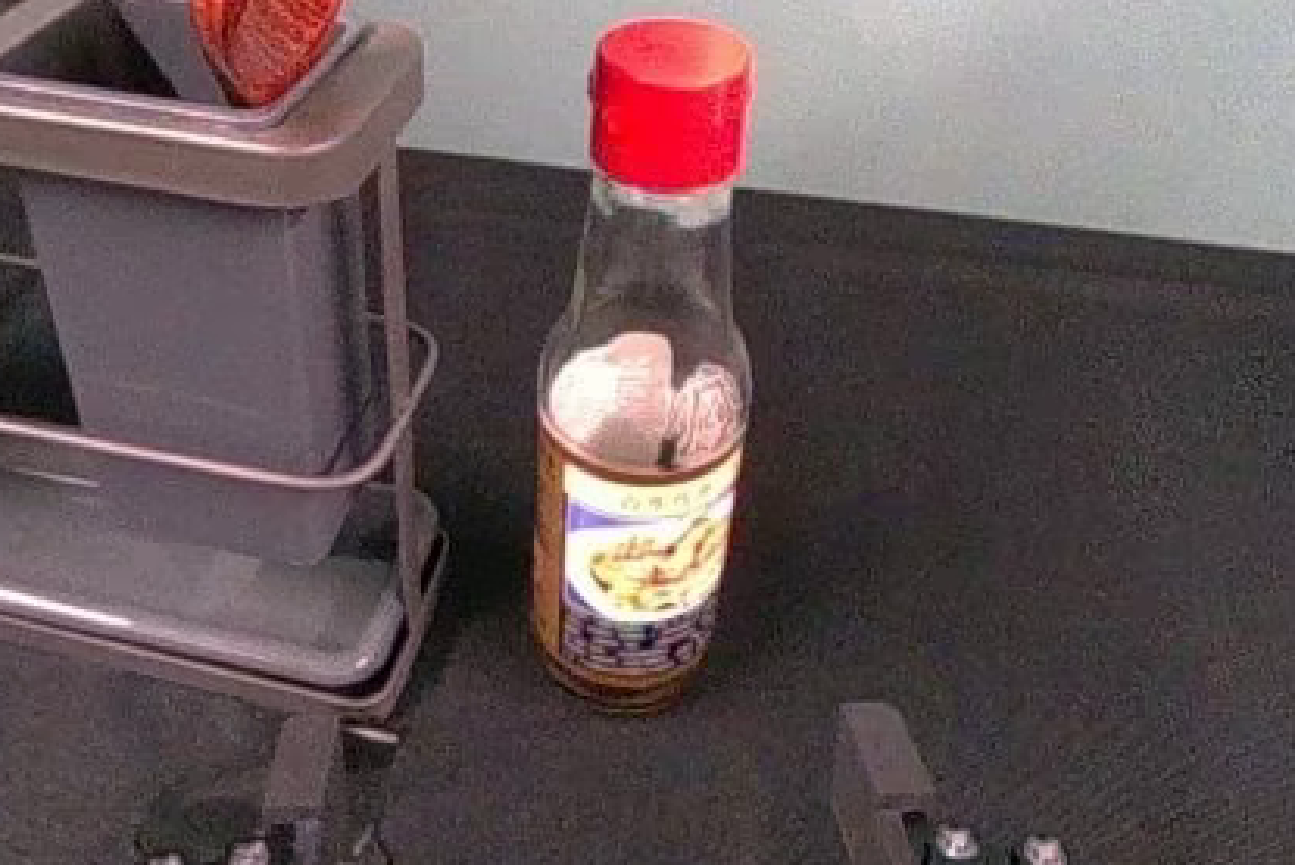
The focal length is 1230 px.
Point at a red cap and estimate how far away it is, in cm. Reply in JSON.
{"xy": [672, 76], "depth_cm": 21.4}
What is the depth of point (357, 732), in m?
0.304
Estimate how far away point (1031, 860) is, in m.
0.133
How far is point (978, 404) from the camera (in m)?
0.410
